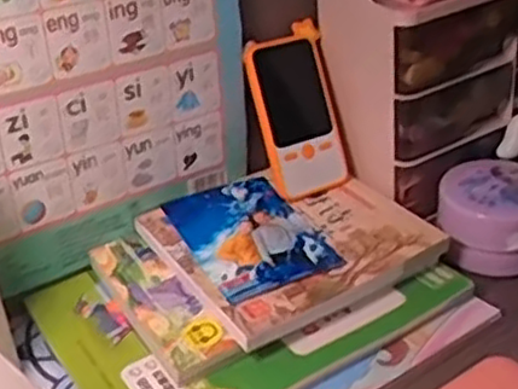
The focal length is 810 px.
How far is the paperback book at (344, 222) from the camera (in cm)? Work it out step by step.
Edge pixels: (136, 220), (448, 244)
Actual span ≈ 22.4 cm
Apparent span = √((448 − 136)² + (244 − 220)²) = 313 px
Depth = focal length × actual span / apparent span = 810 × 22.4 / 313 = 58.0 cm
